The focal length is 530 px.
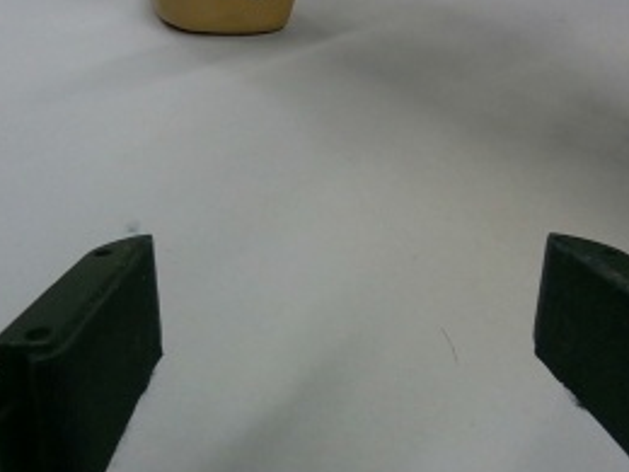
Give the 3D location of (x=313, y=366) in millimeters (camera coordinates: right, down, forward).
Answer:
(0, 41, 165)

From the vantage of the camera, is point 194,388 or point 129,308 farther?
point 194,388

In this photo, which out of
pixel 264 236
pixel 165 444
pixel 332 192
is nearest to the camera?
pixel 165 444

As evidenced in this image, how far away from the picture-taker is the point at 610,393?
84 millimetres

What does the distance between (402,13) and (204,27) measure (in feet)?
0.485

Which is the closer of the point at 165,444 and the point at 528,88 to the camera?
the point at 165,444

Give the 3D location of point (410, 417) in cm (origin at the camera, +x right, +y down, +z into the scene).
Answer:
(2.9, 5.5, 15.9)

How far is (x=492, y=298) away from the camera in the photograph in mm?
198

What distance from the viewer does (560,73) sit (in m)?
0.340

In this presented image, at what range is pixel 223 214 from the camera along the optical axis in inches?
7.89

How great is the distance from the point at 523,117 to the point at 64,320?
282 mm

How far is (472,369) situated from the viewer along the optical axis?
0.175 meters

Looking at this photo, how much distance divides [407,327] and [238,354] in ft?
0.194

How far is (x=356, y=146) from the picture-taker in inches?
9.68

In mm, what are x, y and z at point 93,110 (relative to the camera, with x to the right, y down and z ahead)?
(-98, -55, 227)

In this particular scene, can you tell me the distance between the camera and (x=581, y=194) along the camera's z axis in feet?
0.834

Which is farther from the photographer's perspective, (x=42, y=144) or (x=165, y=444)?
(x=42, y=144)

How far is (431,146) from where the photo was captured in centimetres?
25.7

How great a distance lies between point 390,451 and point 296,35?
24.1cm

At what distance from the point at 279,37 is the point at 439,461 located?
241 millimetres

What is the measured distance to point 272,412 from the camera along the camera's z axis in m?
0.152

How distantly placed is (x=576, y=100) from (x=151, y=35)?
0.252 meters

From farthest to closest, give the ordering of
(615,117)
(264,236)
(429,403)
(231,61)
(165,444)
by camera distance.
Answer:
(615,117), (231,61), (264,236), (429,403), (165,444)
